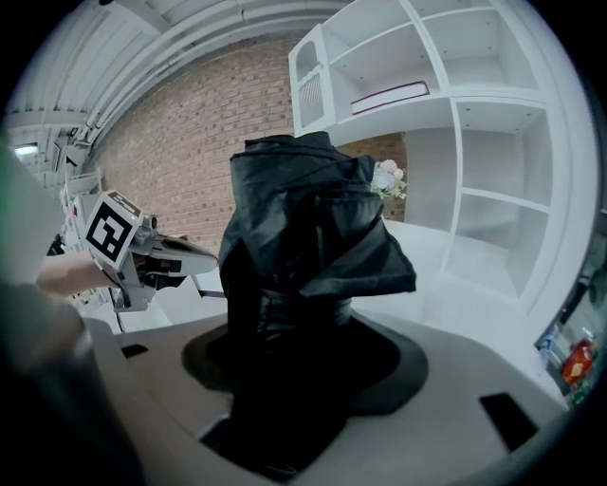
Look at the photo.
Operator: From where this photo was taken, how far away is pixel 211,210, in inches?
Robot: 43.9
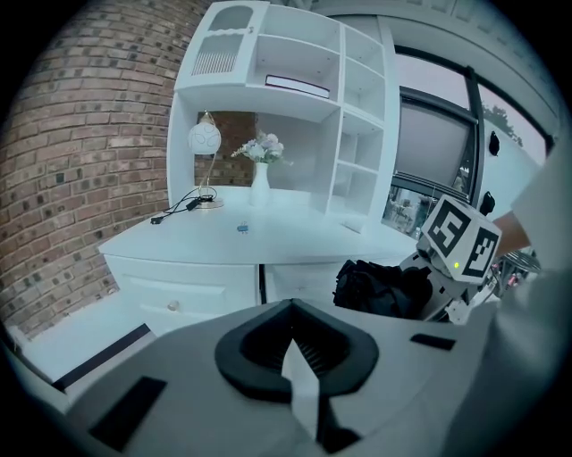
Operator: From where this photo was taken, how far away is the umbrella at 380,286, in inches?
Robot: 5.1
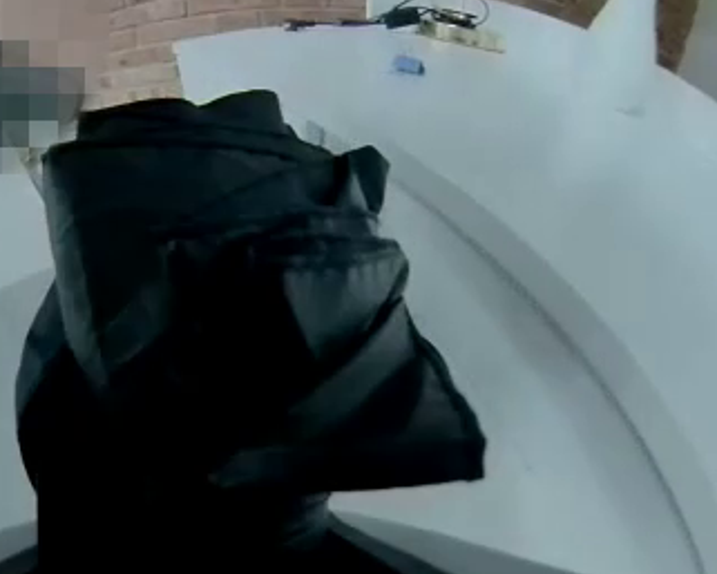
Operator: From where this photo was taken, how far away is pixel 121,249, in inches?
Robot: 2.4
